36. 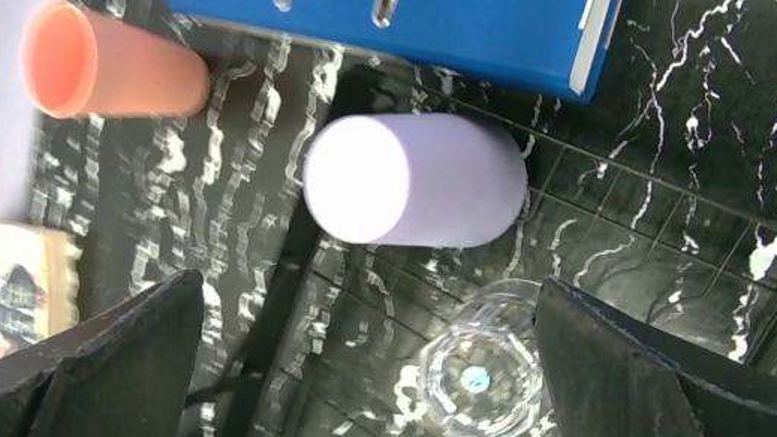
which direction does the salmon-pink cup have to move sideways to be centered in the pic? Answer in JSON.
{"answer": "right"}

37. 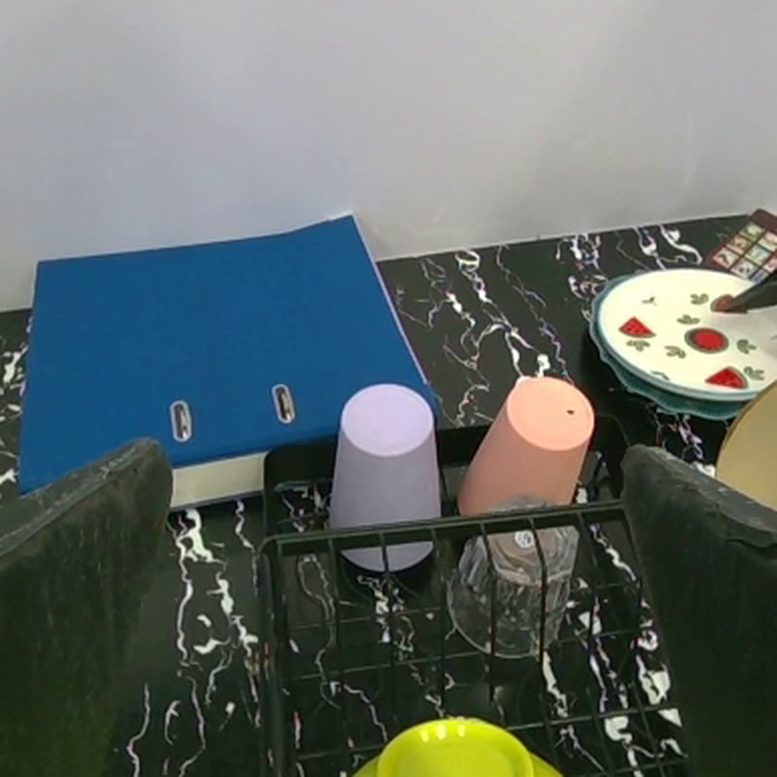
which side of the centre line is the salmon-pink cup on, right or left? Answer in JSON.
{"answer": "right"}

